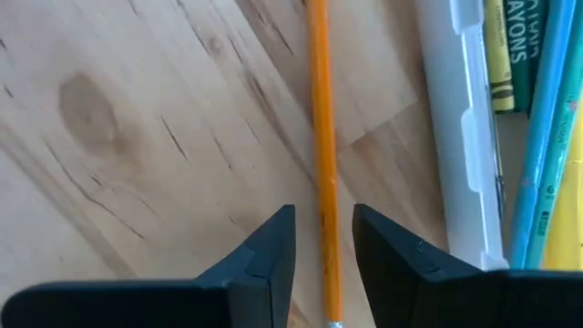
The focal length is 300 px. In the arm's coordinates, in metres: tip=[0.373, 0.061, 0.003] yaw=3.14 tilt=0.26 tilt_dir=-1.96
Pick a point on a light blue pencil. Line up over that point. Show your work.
Light blue pencil: at (523, 210)
Where the gripper would land: (319, 209)
Error right in the picture ~ 0.078 m
Error up in the picture ~ 0.001 m
Picture right, in the arm's axes = (cos(yaw), sin(yaw)) = (cos(3.14), sin(3.14)) = (-1.000, 0.002)
Picture up, in the arm's axes = (-sin(yaw), cos(yaw)) = (-0.002, -1.000)
Move = error right * picture right + error up * picture up = 0.078 * (-1.000, 0.002) + 0.001 * (-0.002, -1.000) = (-0.078, -0.001) m
New position = tip + move = (0.373, 0.061) + (-0.078, -0.001) = (0.295, 0.060) m
Distance to move = sqrt((-0.078)**2 + (-0.001)**2) = 0.078 m
Lined up before the move (within 0.02 m)? 0.078 >= 0.02, so no
